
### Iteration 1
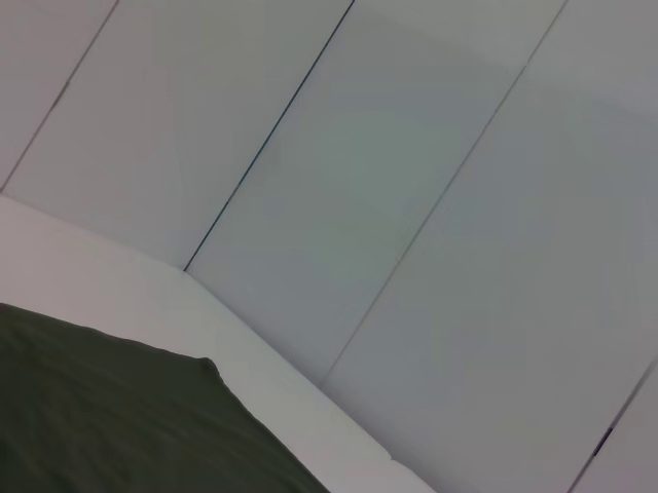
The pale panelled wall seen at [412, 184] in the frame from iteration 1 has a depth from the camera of 1.068m.

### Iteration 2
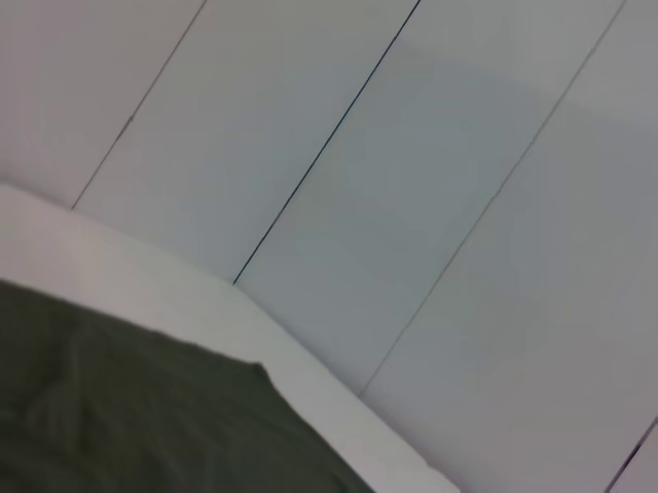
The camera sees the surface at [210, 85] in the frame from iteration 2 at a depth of 1.104m.

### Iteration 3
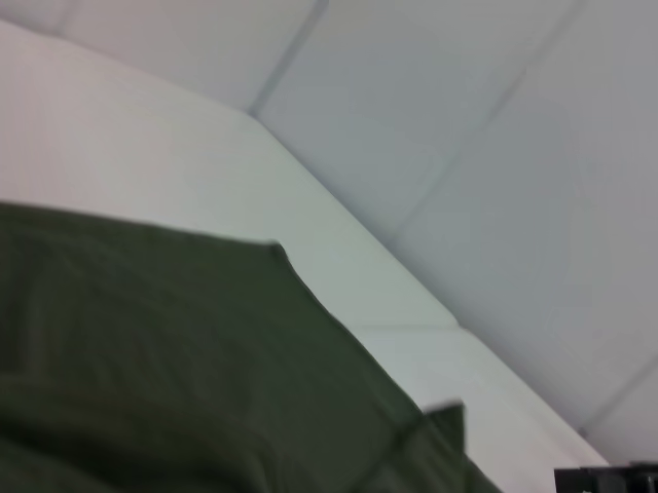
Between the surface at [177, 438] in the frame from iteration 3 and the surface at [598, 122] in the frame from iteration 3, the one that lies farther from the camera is the surface at [598, 122] in the frame from iteration 3.

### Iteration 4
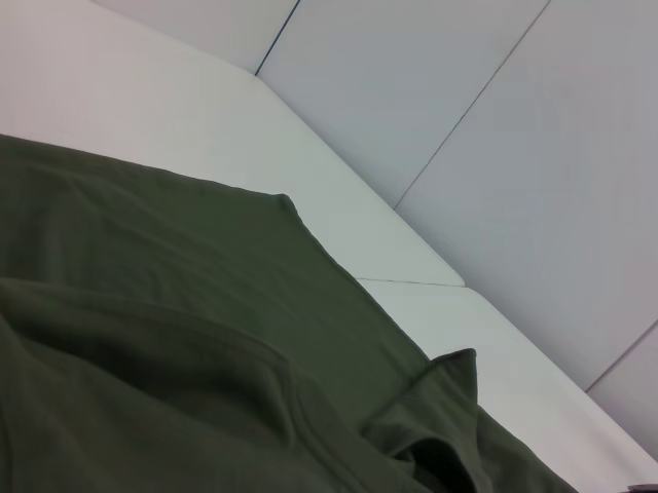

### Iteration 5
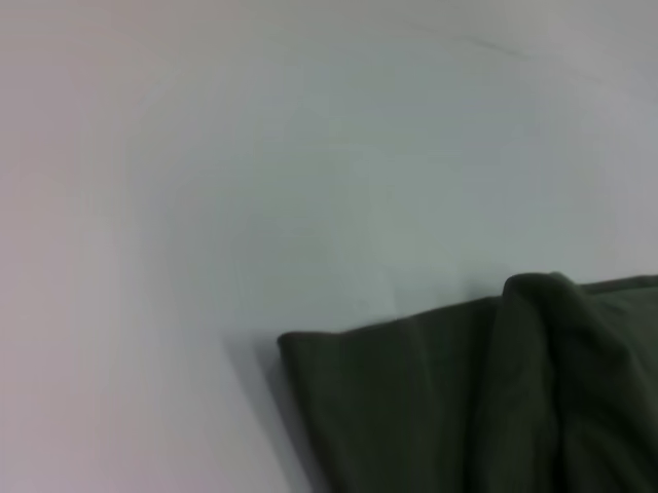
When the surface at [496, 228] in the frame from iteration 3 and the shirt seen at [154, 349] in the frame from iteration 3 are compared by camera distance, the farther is the surface at [496, 228] in the frame from iteration 3.
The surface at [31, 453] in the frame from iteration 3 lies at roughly 0.304m from the camera.

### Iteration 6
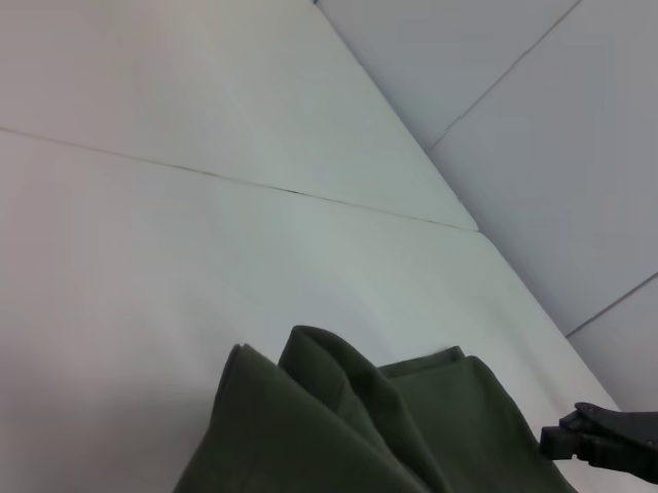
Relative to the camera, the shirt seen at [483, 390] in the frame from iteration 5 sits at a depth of 0.243m.
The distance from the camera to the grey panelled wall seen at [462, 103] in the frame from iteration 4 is 0.961m.
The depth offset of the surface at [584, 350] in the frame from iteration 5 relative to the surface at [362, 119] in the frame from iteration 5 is -0.091m.
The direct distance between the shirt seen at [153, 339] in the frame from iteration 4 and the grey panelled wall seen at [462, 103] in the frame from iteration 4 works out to 0.730m.
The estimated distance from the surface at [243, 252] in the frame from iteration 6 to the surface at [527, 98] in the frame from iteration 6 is 0.702m.
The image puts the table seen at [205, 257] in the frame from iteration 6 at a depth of 0.453m.
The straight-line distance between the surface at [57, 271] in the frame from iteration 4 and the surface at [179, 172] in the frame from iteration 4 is 0.252m.
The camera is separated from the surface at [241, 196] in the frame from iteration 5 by 0.258m.
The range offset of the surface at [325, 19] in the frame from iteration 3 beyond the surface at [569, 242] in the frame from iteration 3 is 0.258m.
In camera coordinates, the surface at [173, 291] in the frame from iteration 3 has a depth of 0.495m.
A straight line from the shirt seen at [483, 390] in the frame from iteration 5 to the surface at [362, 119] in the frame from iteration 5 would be 0.160m long.
